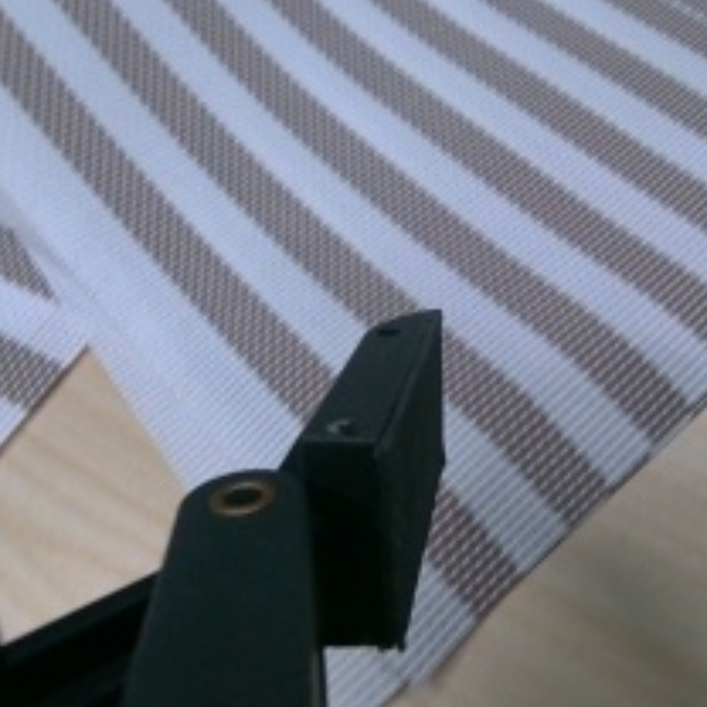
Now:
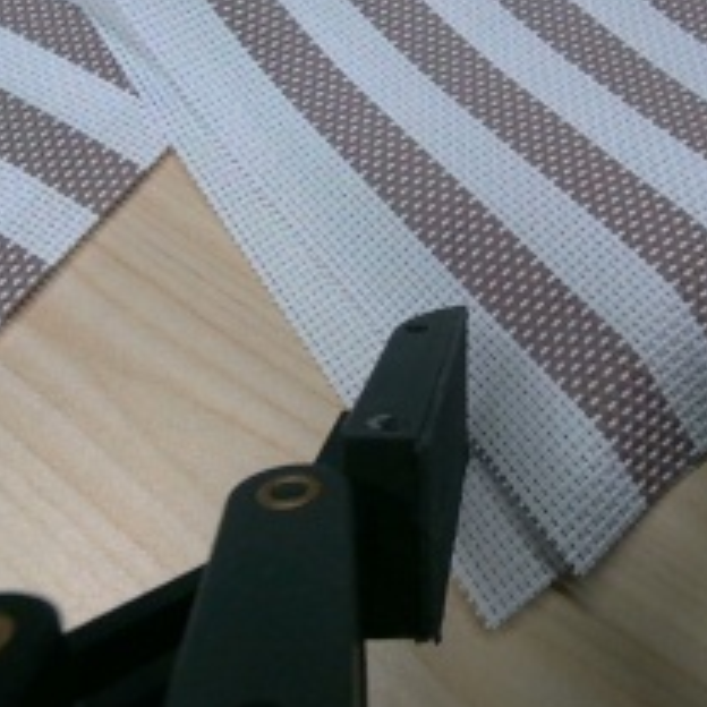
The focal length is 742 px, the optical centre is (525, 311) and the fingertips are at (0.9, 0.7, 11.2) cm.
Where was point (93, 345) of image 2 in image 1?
[23, 524]
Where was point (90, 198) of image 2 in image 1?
[20, 397]
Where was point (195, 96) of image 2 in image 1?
[107, 299]
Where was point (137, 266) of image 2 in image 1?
[59, 451]
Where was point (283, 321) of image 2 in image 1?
[178, 485]
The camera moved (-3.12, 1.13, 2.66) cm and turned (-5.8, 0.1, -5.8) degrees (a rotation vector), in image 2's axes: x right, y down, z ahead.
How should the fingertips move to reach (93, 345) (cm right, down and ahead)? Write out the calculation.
Same point in image 1: (23, 524)
Lens distortion: small
Corrected for the turn = (23, 524) rotated by (5.8, -0.1, 5.8) degrees = (16, 395)
Parallax in x = 16 - 93 = -77 px
Pixels from centre = 16 - 525 = -509 px
Depth = (focal length * move right - pixels from centre * move ahead) / parallax = (742 * (-3.12) - (-509) * 2.66) / (-77) = (-2315.04 - (-1353.94)) / (-77) = -961.1 / (-77) = 12.5 cm
Right of the camera = (x - centre x) * depth / focal length = (93 - 525) * 12.5 / 742 = -7.3 cm
Down from the camera = (y - centre y) * depth / focal length = (345 - 311) * 12.5 / 742 = 0.6 cm
Offset = (right, down, depth) - fingertips = (-7.3, 0.6, 12.5) - (0.9, 0.7, 11.2) = (-8.2, -0.1, 1.3) cm
Between the fingers? no
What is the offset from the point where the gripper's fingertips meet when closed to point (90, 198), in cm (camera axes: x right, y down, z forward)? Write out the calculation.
Same point in image 1: (20, 397)
Lens distortion: small
Corrected for the turn = (20, 397) rotated by (5.8, -0.1, 5.8) degrees = (17, 270)
Parallax in x = 17 - 90 = -73 px
Pixels from centre = 17 - 525 = -508 px
Depth = (focal length * move right - pixels from centre * move ahead) / parallax = (742 * (-3.12) - (-508) * 2.66) / (-73) = (-2315.04 - (-1351.28)) / (-73) = -963.76 / (-73) = 13.2 cm
Right of the camera = (x - centre x) * depth / focal length = (90 - 525) * 13.2 / 742 = -7.7 cm
Down from the camera = (y - centre y) * depth / focal length = (198 - 311) * 13.2 / 742 = -2.0 cm
Offset = (right, down, depth) - fingertips = (-7.7, -2.0, 13.2) - (0.9, 0.7, 11.2) = (-8.6, -2.7, 2.0) cm
Between the fingers? no
